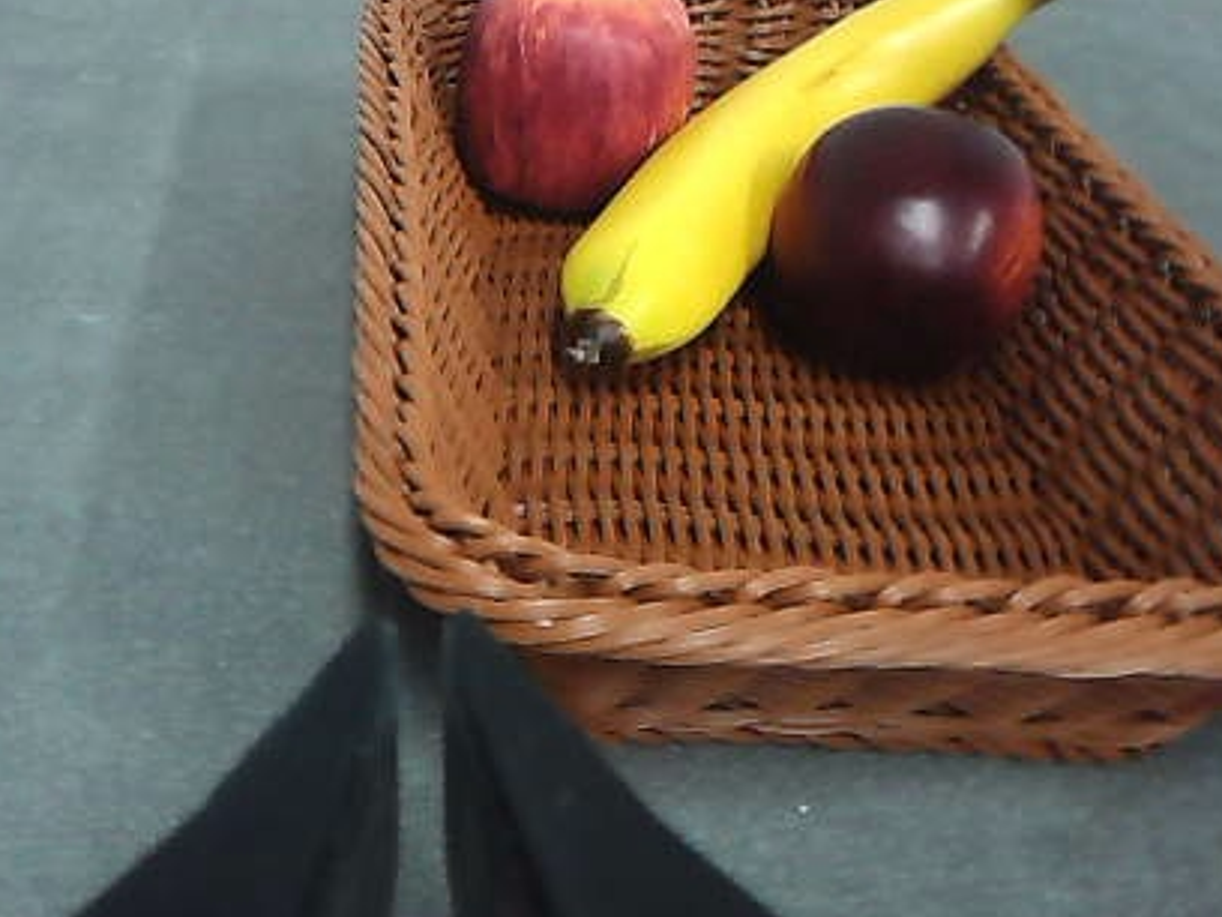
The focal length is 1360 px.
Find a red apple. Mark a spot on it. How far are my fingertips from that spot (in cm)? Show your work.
Where the fingertips would meet: at (431, 653), depth ≈ 12.3 cm
Red apple: at (582, 49), depth ≈ 37.0 cm
Forward = object depth - fingertip depth = 37.0 - 12.3 = 24.7 cm
Right of the fingertips ≈ 4.3 cm
Down from the fingertips ≈ -10.5 cm
Total distance = sqrt(forward^2 + right^2 + down^2) = sqrt(24.7^2 + 4.3^2 + (-10.5)^2) = 27.2 cm
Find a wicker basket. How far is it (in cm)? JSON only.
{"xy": [1067, 549], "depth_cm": 30.2}
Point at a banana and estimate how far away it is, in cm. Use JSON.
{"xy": [675, 244], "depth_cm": 33.1}
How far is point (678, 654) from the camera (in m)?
0.205
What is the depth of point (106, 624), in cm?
27.1
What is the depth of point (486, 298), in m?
0.365
